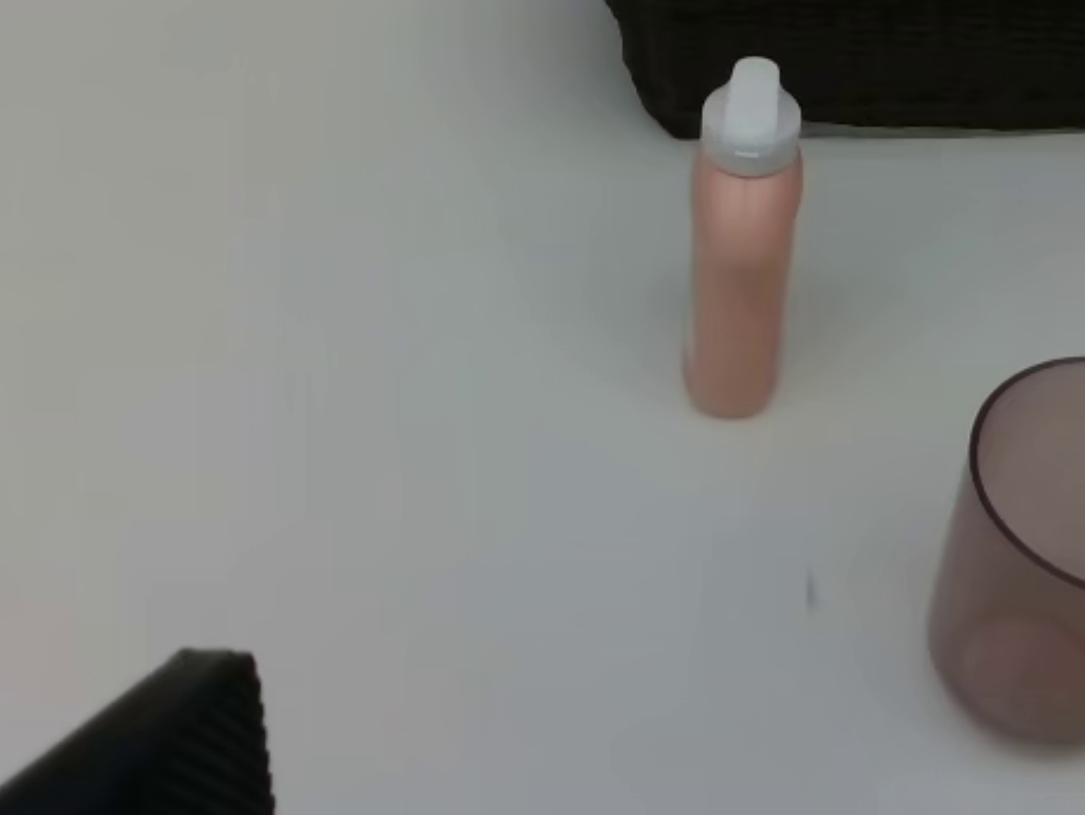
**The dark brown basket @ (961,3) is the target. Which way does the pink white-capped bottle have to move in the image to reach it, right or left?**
right

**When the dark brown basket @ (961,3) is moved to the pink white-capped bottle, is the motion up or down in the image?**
down

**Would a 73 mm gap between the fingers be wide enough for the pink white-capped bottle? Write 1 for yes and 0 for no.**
1

